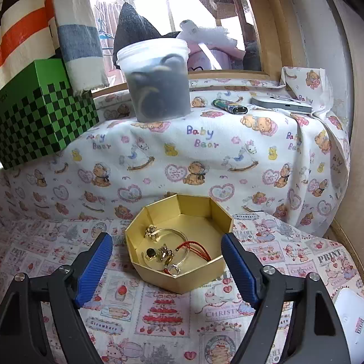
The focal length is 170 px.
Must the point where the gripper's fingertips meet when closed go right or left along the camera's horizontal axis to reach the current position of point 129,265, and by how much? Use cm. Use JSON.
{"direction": "left", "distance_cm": 5.5}

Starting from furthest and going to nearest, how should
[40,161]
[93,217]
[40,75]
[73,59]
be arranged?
1. [93,217]
2. [40,161]
3. [73,59]
4. [40,75]

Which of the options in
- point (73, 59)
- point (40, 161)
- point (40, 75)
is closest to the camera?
point (40, 75)

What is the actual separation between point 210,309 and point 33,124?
30.4 centimetres

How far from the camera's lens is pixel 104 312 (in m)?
0.13

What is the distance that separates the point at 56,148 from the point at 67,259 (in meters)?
0.16

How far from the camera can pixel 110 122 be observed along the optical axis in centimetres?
23.7

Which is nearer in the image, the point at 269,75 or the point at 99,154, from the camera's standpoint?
the point at 99,154

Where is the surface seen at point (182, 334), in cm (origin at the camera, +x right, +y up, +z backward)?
(0.4, -14.2, -11.3)

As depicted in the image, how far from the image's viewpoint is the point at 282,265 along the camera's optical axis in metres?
0.17

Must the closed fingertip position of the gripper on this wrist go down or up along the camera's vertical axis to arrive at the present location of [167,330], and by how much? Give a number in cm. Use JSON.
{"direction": "down", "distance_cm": 10.0}

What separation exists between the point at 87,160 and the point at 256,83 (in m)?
0.31

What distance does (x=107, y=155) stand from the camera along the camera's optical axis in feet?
0.69

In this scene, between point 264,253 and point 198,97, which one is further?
point 198,97

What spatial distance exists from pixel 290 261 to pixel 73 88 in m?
0.38

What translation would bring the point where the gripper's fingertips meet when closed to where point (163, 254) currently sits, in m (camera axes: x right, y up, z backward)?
(-0.011, -0.045, -0.065)

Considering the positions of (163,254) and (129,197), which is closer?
(163,254)

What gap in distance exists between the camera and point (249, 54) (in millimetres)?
304

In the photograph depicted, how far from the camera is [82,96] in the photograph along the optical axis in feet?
0.74

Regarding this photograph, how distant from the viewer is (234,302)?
13.5cm

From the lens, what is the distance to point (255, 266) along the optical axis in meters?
0.07

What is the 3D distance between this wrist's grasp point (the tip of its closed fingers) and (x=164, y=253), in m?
0.08

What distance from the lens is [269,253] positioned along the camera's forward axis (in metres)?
0.19

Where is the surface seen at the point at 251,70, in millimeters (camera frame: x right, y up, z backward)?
(168, 259, -313)

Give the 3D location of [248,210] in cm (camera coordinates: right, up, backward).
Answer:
(10.7, -4.4, -25.8)

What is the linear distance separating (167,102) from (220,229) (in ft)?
0.58

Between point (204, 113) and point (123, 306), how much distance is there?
0.25 m
